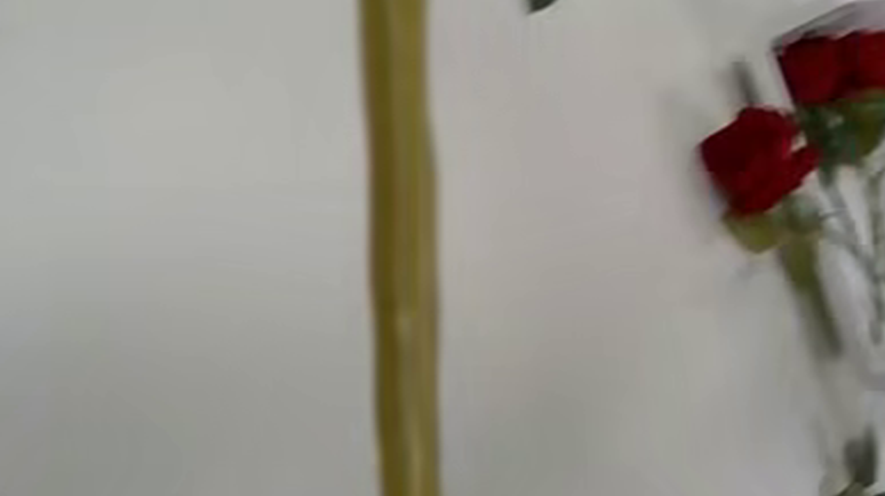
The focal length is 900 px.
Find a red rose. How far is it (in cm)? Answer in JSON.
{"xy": [760, 158], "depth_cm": 73.0}
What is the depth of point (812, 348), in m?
0.820
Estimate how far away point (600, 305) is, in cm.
62.0
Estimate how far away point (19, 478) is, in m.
0.344
